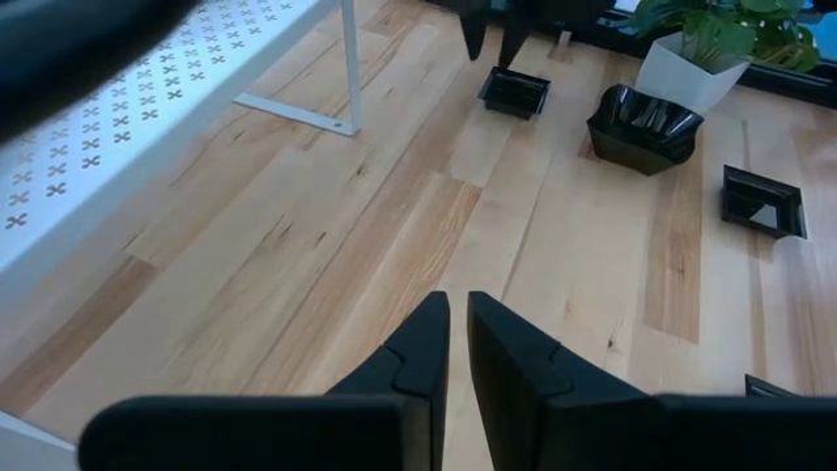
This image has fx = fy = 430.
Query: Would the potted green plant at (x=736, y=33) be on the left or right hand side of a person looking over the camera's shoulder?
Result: Right.
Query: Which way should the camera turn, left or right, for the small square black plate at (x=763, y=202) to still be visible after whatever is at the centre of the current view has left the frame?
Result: Right.
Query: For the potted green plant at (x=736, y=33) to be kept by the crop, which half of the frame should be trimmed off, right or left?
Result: Left.
